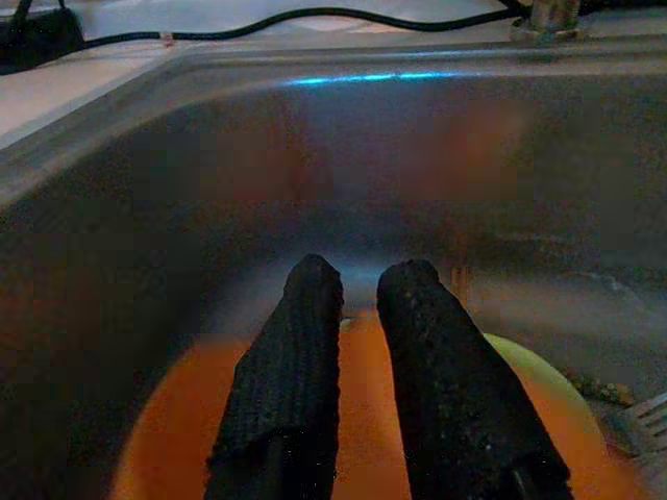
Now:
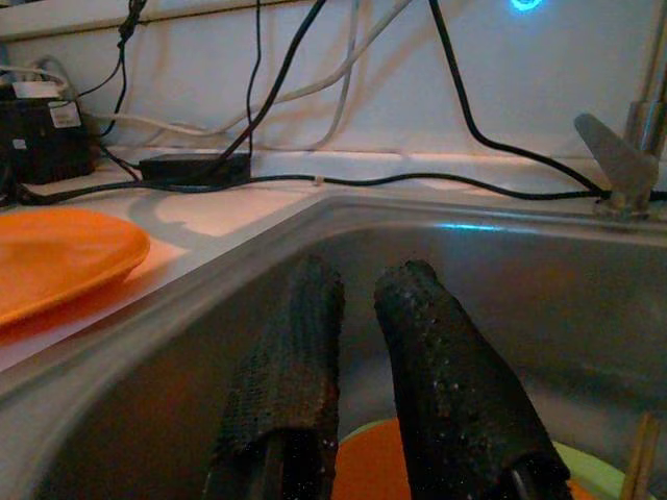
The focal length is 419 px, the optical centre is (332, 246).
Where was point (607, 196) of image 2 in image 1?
[527, 14]
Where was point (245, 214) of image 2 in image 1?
[54, 98]
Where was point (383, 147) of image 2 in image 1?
out of view
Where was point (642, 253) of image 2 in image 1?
[567, 89]
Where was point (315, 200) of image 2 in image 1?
[155, 67]
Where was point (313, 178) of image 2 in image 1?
[158, 35]
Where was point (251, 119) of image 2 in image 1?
out of view
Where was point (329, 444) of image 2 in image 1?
on the gripper
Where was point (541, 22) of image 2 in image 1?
out of view
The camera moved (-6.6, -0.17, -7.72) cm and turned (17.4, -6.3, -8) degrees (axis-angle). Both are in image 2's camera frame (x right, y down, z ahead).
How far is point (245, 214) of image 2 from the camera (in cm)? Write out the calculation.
Same point in image 1: (54, 98)
Lens distortion: small
Corrected for the turn = (54, 98) rotated by (-17.4, 6.3, 8) degrees = (143, 206)
Disparity in x = 143 - 245 = -102 px
Pixels from centre = 143 - 332 = -189 px
Depth = (focal length * move right - pixels from centre * move ahead) / disparity = (419 * (-6.6) - (-189) * (-7.72)) / (-102) = (-2765.4 - 1459.08) / (-102) = -4224.48 / (-102) = 41.4 cm
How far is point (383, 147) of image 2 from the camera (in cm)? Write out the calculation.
Same point in image 1: out of view, so can't triangulate
Depth by eye ~ 47.5 cm
